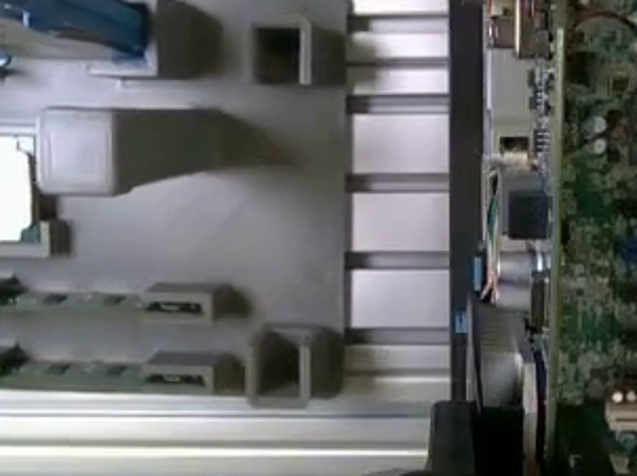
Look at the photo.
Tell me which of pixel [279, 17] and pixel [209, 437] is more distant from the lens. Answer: Pixel [209, 437], I'd say.
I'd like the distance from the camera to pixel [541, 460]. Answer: Around 0.138 m.
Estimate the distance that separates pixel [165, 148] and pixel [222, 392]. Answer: Somewhere around 0.138 m.
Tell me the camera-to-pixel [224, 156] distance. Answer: The depth is 0.423 m.
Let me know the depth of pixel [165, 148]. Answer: I'd say 0.349 m.
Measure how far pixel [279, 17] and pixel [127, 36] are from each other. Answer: It comes to 0.065 m.
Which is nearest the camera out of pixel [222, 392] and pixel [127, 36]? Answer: It's pixel [127, 36].
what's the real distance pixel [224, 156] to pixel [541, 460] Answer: ~0.307 m
